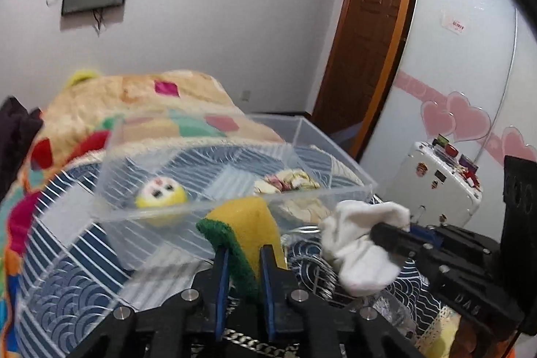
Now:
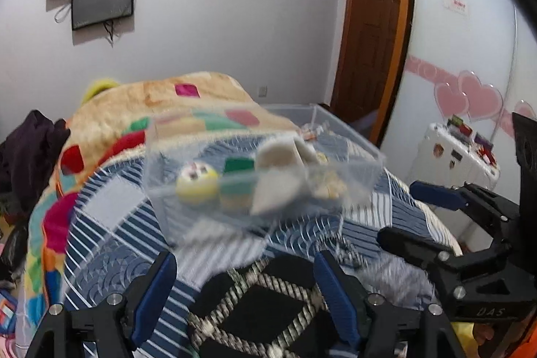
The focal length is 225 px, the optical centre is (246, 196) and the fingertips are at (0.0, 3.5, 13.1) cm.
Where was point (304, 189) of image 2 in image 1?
[283, 215]
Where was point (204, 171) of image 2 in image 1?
[170, 189]
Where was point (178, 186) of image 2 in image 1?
[138, 205]
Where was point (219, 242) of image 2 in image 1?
[183, 271]
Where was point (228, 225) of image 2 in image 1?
[194, 252]
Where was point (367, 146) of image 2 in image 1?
[354, 167]
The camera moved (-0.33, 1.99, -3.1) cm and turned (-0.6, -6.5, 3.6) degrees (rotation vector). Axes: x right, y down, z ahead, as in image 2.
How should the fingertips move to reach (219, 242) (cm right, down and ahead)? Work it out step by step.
Match in image 1: (183, 271)
Lens distortion: too large to triangulate
Estimated depth ≈ 21.5 cm
Right of the camera = (x − centre x) × depth ÷ focal length = (219 − 246) × 21.5 ÷ 225 = -2.6 cm
Down from the camera = (y − centre y) × depth ÷ focal length = (242 − 196) × 21.5 ÷ 225 = 4.4 cm
Offset = (right, down, depth) − fingertips = (-2.6, 4.4, 21.5) − (0.0, 3.5, 13.1) = (-2.6, 0.9, 8.4) cm
Between the fingers? no
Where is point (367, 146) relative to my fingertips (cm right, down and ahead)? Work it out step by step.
Match in image 1: (354, 167)
Lens distortion: too large to triangulate
Estimated depth ≈ 24.2 cm
Right of the camera ≈ 14.8 cm
Down from the camera ≈ -6.0 cm
Offset = (right, down, depth) − fingertips = (14.8, -6.0, 24.2) − (0.0, 3.5, 13.1) = (14.8, -9.5, 11.1) cm
Between the fingers? no
